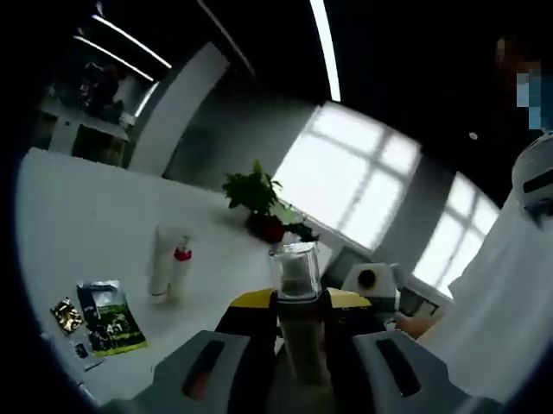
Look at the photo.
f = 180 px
Please give distance of the bottle seen at (295,285) from the potted plant seen at (257,198). A rough figure will do.
3 feet
Guess how far the potted plant seen at (257,198) is from the lens. A rough figure will do.
3 feet
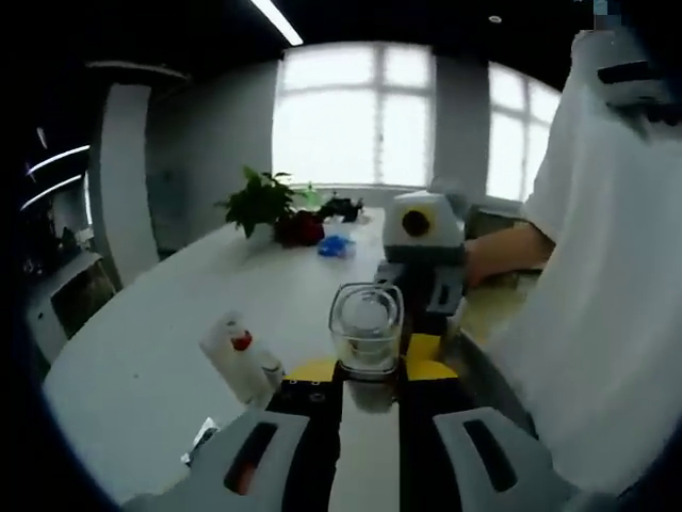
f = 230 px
Please give distance of the potted plant seen at (258,202) from the spot at pixel (438,275). A rough figure will do.
3 feet
Guess how far the potted plant seen at (258,202) is from the lens. A rough figure will do.
3 feet
